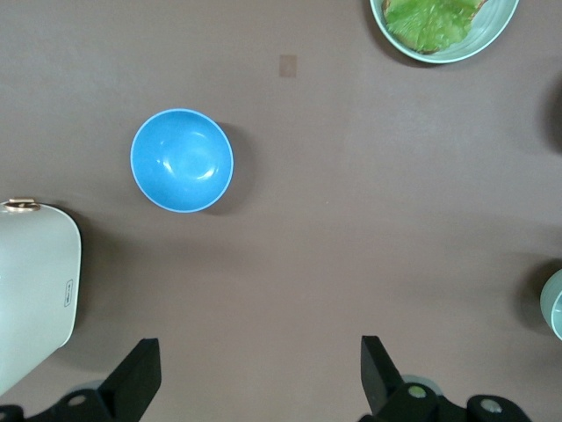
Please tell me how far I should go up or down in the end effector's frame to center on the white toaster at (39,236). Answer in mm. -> up 11
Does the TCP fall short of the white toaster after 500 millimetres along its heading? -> nope
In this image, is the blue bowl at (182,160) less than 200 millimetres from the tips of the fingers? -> nope
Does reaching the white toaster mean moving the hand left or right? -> left
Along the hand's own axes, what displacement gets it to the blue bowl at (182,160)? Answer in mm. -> left 135, up 111 and forward 332
